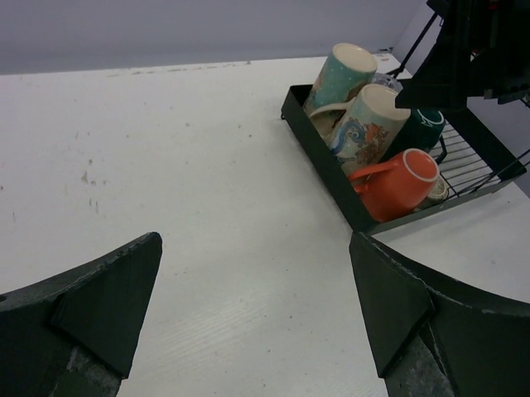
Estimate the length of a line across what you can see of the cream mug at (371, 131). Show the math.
Actual size ≈ 8.9 cm
Edge pixels: (351, 100), (384, 152)
Size in the image = √((384 − 351)² + (152 − 100)²) = 62 px
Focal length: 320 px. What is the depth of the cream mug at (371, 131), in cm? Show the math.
Depth = focal length × actual size / size in the image = 320 × 8.9 / 62 = 45.9 cm
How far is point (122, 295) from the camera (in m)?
0.109
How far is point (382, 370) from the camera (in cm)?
10.9
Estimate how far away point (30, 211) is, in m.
0.397
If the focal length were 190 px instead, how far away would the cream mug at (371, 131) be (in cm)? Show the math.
Depth = focal length × actual size / size in the image = 190 × 8.9 / 62 = 27.3 cm
